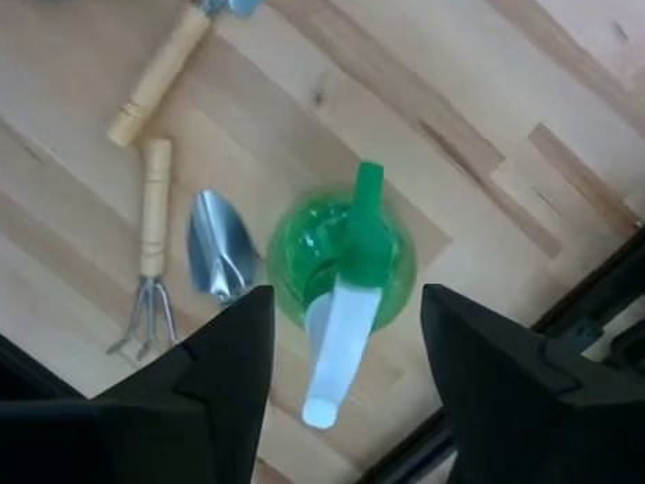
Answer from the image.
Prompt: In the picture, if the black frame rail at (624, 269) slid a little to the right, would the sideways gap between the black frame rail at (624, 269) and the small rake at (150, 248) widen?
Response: yes

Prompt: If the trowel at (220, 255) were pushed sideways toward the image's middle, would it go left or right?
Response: right

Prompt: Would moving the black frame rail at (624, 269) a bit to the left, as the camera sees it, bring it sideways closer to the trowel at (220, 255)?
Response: yes

